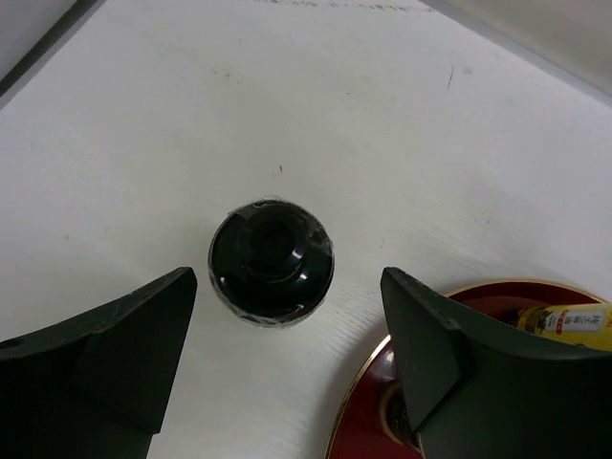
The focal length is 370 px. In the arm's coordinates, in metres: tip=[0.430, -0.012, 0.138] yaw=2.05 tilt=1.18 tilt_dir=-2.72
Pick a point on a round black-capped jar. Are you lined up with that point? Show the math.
Round black-capped jar: at (273, 261)
Spot straight below the gripper: (287, 276)
Error right in the picture: about -0.007 m
Error up in the picture: about 0.001 m
Picture right, in the arm's axes = (cos(yaw), sin(yaw)) = (cos(2.05), sin(2.05)) = (-0.461, 0.887)
Picture up, in the arm's axes = (-sin(yaw), cos(yaw)) = (-0.887, -0.461)
Move = error right * picture right + error up * picture up = -0.007 * (-0.461, 0.887) + 0.001 * (-0.887, -0.461) = (0.002, -0.007) m
New position = tip + move = (0.430, -0.012) + (0.002, -0.007) = (0.432, -0.019) m
Distance to move = sqrt(0.002^2 + (-0.007)^2) = 0.007 m
Lined up (within 0.02 m)? 0.007 < 0.02, so yes
